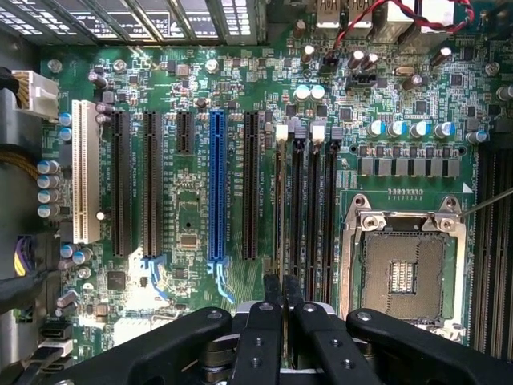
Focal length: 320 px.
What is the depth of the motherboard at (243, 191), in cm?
20.4
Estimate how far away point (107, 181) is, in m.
0.202
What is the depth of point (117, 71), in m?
0.198
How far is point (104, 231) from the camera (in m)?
0.204
